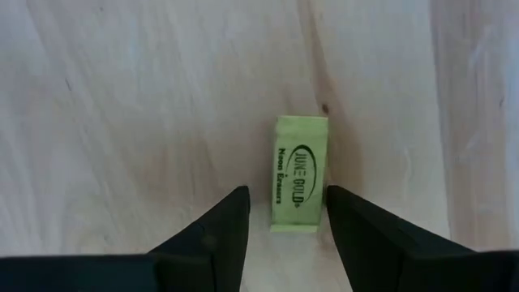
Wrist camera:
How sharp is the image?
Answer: The image is rather soft and slightly blurry.
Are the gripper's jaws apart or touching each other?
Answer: Apart
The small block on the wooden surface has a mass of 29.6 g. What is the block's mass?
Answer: The block's mass is 29.6 g.
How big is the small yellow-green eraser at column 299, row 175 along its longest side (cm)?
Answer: 4.4 centimeters
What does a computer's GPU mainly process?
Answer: Graphics and parallel calculations
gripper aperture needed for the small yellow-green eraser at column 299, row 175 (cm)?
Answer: 1.9 centimeters
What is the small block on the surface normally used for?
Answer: It is normally used for rubbing out pencil marks.
